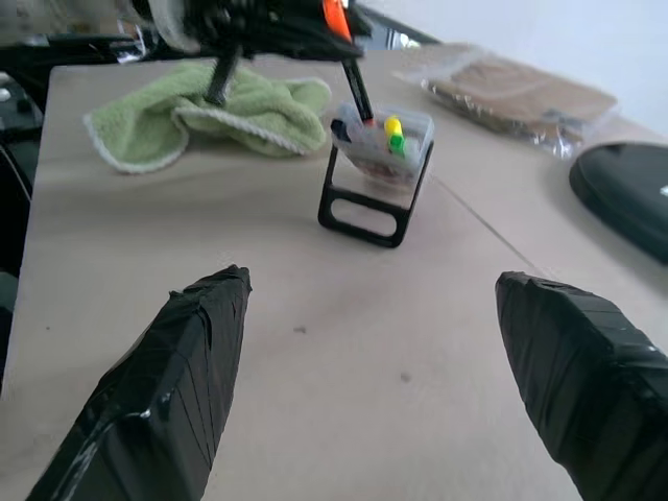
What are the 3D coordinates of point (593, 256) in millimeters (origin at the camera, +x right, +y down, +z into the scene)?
(225, 5, 345)

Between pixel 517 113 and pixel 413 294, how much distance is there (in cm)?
32.8

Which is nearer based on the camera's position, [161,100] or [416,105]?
[161,100]

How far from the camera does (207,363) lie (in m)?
0.071

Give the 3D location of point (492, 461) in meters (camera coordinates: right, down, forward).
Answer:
(0.084, 0.109, 0.210)

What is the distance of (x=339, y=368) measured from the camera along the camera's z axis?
24.7 cm

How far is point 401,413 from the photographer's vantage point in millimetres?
228

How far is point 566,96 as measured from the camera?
52.9cm

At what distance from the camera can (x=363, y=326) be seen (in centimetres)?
27.3

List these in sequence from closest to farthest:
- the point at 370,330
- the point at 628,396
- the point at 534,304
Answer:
the point at 628,396 < the point at 534,304 < the point at 370,330

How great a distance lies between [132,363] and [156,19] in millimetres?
238

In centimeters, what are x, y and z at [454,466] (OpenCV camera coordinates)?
(6.4, 11.0, 20.8)

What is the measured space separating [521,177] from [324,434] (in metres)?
0.348

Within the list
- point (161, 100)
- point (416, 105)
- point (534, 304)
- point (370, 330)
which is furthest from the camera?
point (416, 105)

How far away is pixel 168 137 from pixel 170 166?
0.123 ft

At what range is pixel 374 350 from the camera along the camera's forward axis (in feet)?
0.849

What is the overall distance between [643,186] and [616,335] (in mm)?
402

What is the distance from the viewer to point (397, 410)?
230 mm

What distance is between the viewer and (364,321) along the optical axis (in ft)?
0.902

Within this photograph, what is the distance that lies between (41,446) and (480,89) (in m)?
0.572

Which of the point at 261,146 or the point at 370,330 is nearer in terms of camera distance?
the point at 370,330

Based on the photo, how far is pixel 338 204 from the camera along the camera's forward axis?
0.355 m

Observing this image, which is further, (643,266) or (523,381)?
(643,266)
